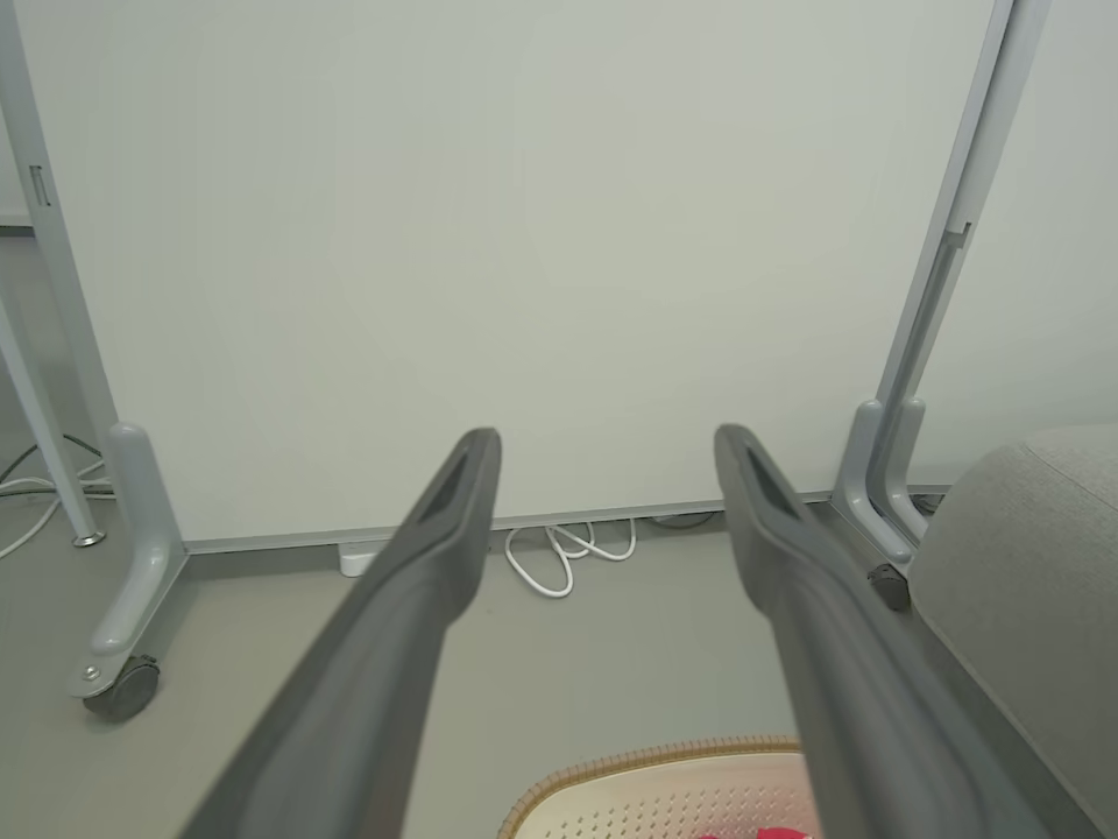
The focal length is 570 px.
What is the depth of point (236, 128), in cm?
51.1
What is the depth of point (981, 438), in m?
0.944
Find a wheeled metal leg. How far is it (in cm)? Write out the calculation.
Position in the image: (110, 662)
Edges: (112, 718), (152, 452)
Size in pixels = √((152 - 112)² + (718 - 452)²) = 269 px
True size ≈ 27.4 cm
Distance from the camera = focal length · true size / size in pixels = 570 · 27.4 / 269 = 58.1 cm
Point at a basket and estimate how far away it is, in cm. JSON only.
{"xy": [705, 788], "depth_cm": 44.7}
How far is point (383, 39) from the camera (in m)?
0.510
